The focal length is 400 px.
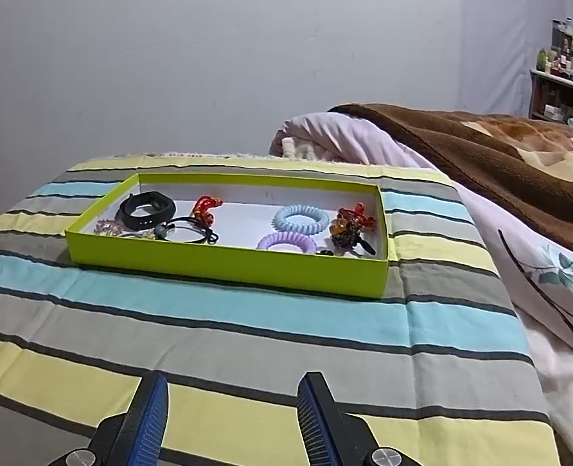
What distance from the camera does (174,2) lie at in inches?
45.89

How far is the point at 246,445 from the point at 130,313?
0.14 metres

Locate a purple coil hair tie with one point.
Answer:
[286,238]

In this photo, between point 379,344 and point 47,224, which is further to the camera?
point 47,224

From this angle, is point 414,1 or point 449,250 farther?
point 414,1

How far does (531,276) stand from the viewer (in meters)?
0.43

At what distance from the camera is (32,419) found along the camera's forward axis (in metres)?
0.18

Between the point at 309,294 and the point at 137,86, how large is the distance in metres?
1.23

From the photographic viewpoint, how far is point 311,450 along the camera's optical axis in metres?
0.09

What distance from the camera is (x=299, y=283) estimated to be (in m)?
0.30

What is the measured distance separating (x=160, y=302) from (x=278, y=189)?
19.4 cm

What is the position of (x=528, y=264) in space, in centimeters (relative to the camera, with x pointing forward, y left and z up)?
(43.6, -31.0, -2.9)

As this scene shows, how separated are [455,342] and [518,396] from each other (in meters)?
0.06

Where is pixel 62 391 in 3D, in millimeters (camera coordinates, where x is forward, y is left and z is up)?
(202, 137, -96)

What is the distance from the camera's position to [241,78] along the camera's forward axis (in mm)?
1383

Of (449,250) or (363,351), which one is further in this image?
(449,250)

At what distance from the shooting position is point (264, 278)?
300 mm

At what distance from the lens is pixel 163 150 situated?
1392 millimetres
